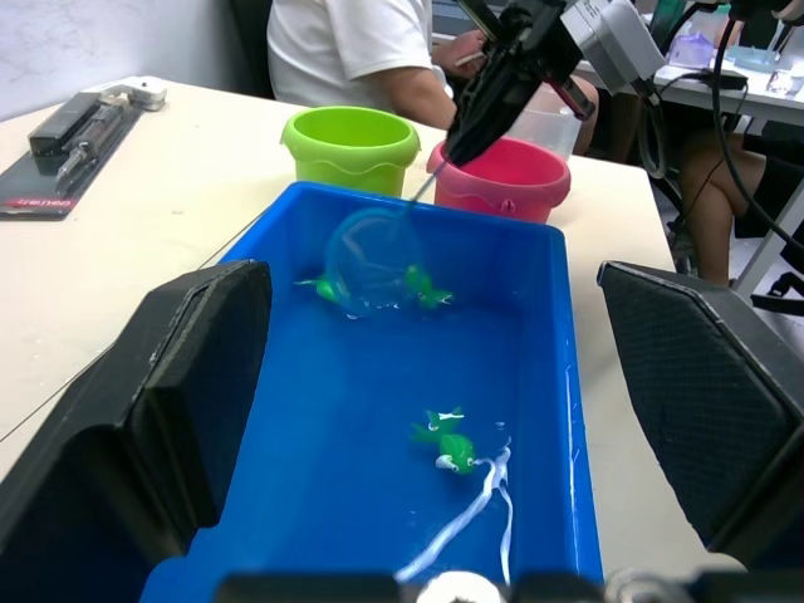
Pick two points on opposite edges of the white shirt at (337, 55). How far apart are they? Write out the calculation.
True size: about 28.9 cm
Edge pixels: (269, 55), (429, 55)
Apparent size = 429 - 269 = 160 px
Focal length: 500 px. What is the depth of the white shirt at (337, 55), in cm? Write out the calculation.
Depth = focal length * true size / apparent size = 500 * 28.9 / 160 = 90.3 cm
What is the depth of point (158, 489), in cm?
6.1
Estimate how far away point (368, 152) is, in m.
0.37
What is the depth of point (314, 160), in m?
0.38
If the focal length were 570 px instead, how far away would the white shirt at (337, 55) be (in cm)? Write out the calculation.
Depth = focal length * true size / apparent size = 570 * 28.9 / 160 = 103.0 cm
